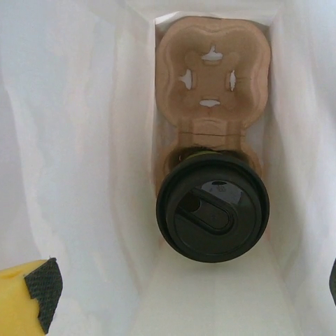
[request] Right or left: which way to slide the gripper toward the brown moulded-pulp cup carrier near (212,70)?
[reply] right
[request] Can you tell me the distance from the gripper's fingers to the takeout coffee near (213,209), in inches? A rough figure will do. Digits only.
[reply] 4
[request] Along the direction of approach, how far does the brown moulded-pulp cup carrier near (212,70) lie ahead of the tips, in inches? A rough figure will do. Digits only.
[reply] 10
